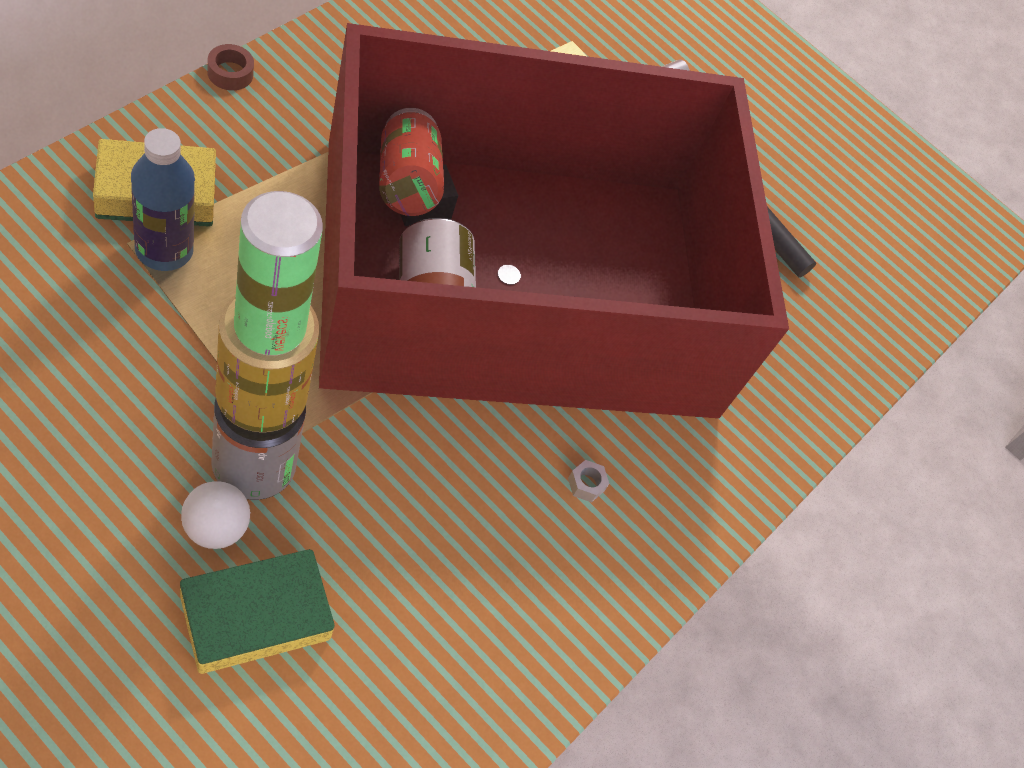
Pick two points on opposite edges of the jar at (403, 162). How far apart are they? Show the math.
Physical size ≈ 5.8 cm
Opposite edges: (380, 162), (442, 162)
Size in pixels = 442 - 380 = 62 px
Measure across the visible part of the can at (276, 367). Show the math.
Physical size ≈ 7.1 cm
Opposite edges: (217, 359), (311, 372)
Size in pixels = sqrt((311 - 217)^2 + (372 - 359)^2) = 95 px
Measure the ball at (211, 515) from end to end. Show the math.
Physical size ≈ 5.5 cm
Opposite edges: (181, 515), (249, 515)
Size in pixels = 249 - 181 = 68 px
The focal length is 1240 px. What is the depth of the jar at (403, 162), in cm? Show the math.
Distance = focal length * physical size / size in pixels = 1240 * 5.8 / 62 = 116.0 cm
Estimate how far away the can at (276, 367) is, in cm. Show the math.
Distance = focal length * physical size / size in pixels = 1240 * 7.1 / 95 = 92.7 cm
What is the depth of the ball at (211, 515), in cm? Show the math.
Distance = focal length * physical size / size in pixels = 1240 * 5.5 / 68 = 100.3 cm
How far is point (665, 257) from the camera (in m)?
1.331
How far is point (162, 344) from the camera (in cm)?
114.9
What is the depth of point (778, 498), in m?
1.218
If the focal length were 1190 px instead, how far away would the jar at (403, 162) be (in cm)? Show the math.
Distance = focal length * physical size / size in pixels = 1190 * 5.8 / 62 = 111.3 cm
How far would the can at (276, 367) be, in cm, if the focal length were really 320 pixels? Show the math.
Distance = focal length * physical size / size in pixels = 320 * 7.1 / 95 = 23.9 cm
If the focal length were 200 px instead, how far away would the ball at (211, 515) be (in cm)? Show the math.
Distance = focal length * physical size / size in pixels = 200 * 5.5 / 68 = 16.2 cm
